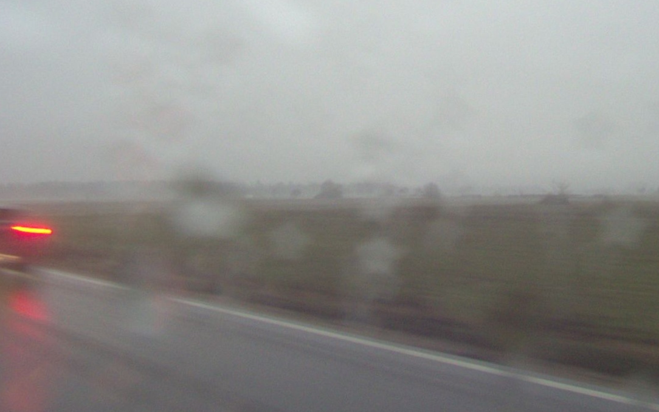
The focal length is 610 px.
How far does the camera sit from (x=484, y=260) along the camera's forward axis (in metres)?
23.0

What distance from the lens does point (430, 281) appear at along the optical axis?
18.2m

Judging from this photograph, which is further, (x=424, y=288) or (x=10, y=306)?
(x=424, y=288)

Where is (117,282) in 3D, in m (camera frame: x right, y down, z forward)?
(-4.29, 1.51, 13.35)

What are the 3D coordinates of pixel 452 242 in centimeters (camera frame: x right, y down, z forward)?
(697, 202, 3353)

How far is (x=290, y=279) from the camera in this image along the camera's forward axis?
1907 cm

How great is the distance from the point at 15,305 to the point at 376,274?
1173cm

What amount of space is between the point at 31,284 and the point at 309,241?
26.1 metres

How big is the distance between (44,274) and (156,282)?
2.59m

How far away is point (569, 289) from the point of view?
15766 mm

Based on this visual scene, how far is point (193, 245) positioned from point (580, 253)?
20169 mm

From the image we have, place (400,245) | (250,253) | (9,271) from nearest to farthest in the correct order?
(9,271) → (250,253) → (400,245)

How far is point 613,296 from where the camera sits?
47.8 feet

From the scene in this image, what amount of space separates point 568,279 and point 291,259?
40.3 ft

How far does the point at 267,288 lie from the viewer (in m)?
17.4

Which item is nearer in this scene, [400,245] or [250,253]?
[250,253]

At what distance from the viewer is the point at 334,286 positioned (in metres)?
17.2

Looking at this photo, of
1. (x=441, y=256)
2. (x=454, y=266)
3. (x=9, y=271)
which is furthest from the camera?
(x=441, y=256)

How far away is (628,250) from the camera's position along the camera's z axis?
26.8 m

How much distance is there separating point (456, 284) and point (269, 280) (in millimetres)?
5740

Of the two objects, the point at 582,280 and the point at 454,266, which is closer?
the point at 582,280

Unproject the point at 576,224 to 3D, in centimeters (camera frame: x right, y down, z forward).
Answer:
(2148, 159, 5056)

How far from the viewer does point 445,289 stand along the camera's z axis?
16.4m
